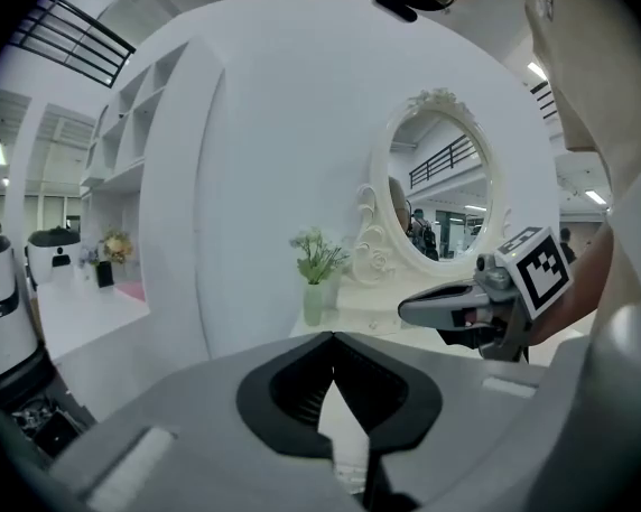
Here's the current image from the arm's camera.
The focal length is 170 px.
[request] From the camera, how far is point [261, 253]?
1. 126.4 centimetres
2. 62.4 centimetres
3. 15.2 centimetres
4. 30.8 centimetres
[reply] 2.
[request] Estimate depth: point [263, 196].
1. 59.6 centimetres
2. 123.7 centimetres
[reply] 1.
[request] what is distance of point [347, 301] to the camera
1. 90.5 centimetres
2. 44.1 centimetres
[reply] 2.
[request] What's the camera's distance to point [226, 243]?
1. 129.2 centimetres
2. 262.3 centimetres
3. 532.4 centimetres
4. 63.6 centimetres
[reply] 4.
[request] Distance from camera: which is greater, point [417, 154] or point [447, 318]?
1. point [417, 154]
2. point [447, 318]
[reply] 1.
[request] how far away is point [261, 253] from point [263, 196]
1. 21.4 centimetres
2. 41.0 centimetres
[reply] 1.
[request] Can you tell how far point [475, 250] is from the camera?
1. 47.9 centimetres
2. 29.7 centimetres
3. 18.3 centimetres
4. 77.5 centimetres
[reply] 1.
